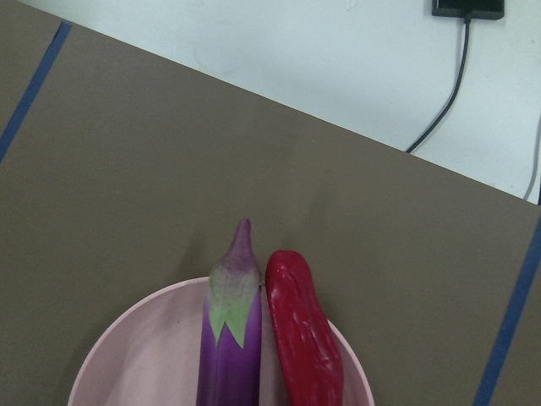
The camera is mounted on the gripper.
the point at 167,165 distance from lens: 12 inches.
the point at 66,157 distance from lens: 12 inches.
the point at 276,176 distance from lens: 12 inches.
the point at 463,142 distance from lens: 16 inches.
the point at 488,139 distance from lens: 16 inches.
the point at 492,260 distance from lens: 11 inches.
